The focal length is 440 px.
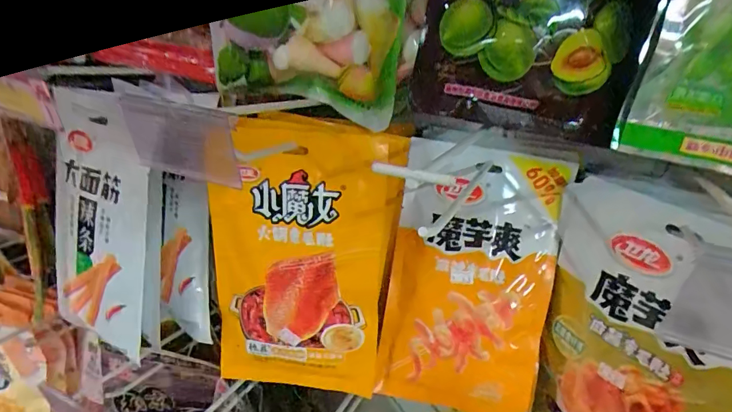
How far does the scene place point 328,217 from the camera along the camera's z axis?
37.9 cm

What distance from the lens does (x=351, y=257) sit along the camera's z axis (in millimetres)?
394

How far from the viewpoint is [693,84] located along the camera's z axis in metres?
0.265

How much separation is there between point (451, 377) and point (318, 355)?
0.423ft

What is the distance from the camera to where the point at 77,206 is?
404 mm

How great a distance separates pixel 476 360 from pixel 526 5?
0.990 ft

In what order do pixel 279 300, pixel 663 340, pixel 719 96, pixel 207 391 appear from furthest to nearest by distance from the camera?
1. pixel 207 391
2. pixel 279 300
3. pixel 663 340
4. pixel 719 96

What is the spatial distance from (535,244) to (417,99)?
0.169 m

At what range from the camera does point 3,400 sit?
2.275ft

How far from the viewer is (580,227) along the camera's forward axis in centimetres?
37.9

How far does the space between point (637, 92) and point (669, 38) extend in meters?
0.035

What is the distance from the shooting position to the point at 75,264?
1.359ft

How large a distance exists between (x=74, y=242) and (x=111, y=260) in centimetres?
5.7

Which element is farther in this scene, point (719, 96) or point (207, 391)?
point (207, 391)

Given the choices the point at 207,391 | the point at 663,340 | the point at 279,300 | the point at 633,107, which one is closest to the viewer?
the point at 633,107

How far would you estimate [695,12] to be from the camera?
26.3cm

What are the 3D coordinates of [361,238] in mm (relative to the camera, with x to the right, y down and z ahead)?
(-4, 29, 388)

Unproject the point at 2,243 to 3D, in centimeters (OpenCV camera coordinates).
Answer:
(-65.8, 6.8, 79.0)

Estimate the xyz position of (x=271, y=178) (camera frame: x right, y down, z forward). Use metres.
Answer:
(-0.083, -0.024, 0.384)

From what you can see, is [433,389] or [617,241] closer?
[617,241]

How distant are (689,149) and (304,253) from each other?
0.292 meters

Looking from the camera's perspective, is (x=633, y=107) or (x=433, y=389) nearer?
(x=633, y=107)

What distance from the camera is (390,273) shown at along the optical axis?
16.91 inches
